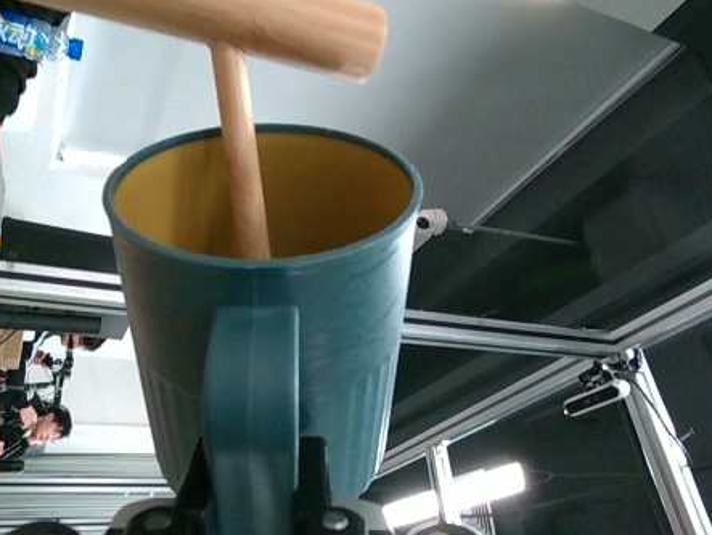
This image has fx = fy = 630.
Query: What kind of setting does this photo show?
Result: An indoor workspace with metal framing
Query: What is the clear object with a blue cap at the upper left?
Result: Bottle
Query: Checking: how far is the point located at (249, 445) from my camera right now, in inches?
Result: approx. 4.6 inches
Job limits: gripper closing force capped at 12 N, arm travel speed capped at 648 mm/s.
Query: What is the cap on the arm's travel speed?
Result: The arm's travel speed is capped at 648 mm/s.
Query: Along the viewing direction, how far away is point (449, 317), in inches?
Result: approx. 40.8 inches
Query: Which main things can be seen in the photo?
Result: Mug, wooden mallet-shaped object, water bottle, metal frame, cameras, people, light
